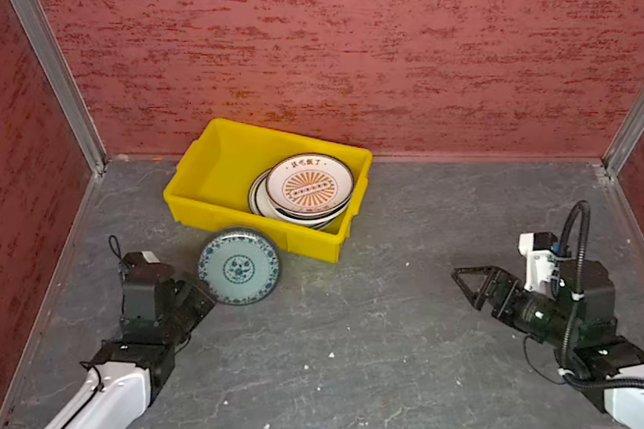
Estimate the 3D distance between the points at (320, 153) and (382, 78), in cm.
20.5
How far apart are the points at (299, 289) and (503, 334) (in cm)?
38.2
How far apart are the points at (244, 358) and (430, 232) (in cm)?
45.4
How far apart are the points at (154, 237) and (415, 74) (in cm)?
63.0
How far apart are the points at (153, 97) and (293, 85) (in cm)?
30.2
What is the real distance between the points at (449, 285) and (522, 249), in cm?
25.6
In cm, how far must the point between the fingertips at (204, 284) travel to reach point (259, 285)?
9.2
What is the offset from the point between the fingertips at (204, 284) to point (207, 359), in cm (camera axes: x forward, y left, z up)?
3.4, 0.3, -13.4
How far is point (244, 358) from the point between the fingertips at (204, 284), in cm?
15.0
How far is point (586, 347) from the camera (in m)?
0.673
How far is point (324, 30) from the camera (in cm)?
102.3
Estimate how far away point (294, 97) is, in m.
1.147
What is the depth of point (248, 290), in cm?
92.2
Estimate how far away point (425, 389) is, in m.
0.904
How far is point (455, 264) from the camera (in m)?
1.073
